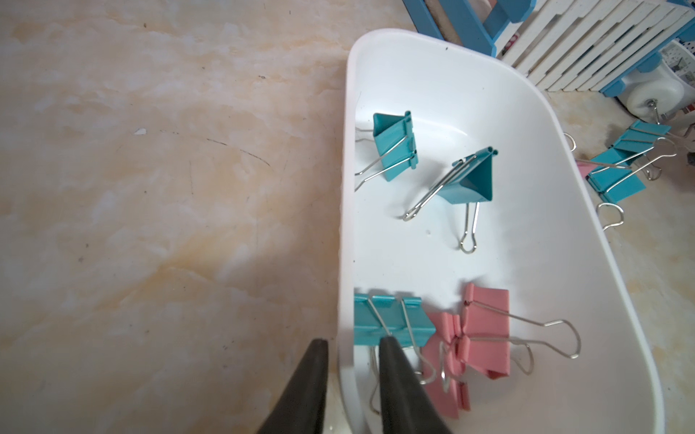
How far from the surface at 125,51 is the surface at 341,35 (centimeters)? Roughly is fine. 19 cm
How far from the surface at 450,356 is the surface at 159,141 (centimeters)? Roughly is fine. 23 cm
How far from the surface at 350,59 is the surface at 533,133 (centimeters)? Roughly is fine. 15 cm
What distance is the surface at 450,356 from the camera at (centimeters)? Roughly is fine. 14 cm
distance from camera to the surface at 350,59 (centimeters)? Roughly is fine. 15 cm
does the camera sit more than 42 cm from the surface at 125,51 No
